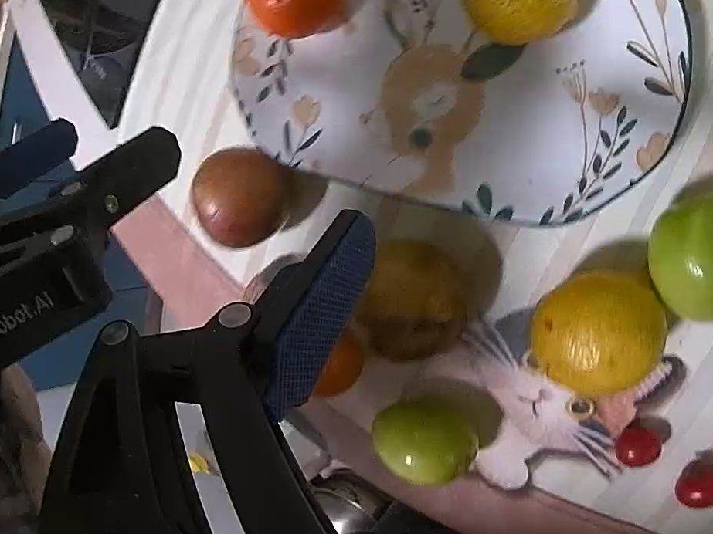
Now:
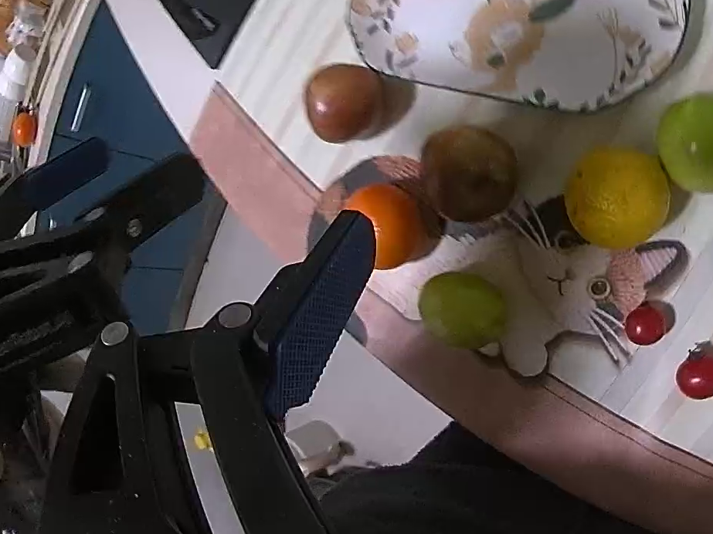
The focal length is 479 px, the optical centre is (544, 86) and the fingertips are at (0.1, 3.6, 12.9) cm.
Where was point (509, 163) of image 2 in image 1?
[453, 291]
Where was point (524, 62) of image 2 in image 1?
[461, 140]
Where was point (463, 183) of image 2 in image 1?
[399, 325]
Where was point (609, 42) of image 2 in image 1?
[574, 110]
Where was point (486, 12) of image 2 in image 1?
[403, 67]
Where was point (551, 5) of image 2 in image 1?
[491, 58]
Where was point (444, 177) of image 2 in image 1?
[374, 323]
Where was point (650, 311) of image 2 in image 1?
[643, 433]
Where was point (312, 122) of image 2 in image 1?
[207, 228]
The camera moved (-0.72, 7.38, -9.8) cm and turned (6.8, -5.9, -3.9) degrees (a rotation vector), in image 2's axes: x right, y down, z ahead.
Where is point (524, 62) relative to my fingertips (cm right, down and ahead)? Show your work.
In image 1: (461, 140)
Lens distortion: small
Without the rotation = (461, 140) rotated by (-6.8, 5.9, 3.9) degrees = (505, 193)
Shift in y = 193 − 62 = 131 px
Pixels from centre = 193 − 86 = 107 px
Depth = (focal length × move down − pixels from centre × move ahead) ÷ shift = (479 × 7.38 − 107 × (-9.8)) ÷ 131 = (3535.02 − (-1048.6)) ÷ 131 = 4583.62 ÷ 131 = 35.0 cm
Right of the camera = (x − centre x) × depth ÷ focal length = (524 − 544) × 35.0 ÷ 479 = -1.5 cm
Down from the camera = (y − centre y) × depth ÷ focal length = (62 − 86) × 35.0 ÷ 479 = -1.8 cm
Offset = (right, down, depth) − fingertips = (-1.5, -1.8, 35.0) − (0.1, 3.6, 12.9) = (-1.6, -5.4, 22.1) cm
Would the fingertips close on that exact spot? no
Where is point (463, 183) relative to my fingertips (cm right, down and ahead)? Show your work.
In image 1: (399, 325)
Lens distortion: too large to triangulate
Depth by eye ≈ 28.5 cm
Right of the camera ≈ -4.9 cm
Down from the camera ≈ 5.9 cm
Offset = (right, down, depth) − fingertips = (-4.9, 5.9, 28.5) − (0.1, 3.6, 12.9) = (-5.0, 2.3, 15.6) cm
Would the fingertips close on that exact spot? no
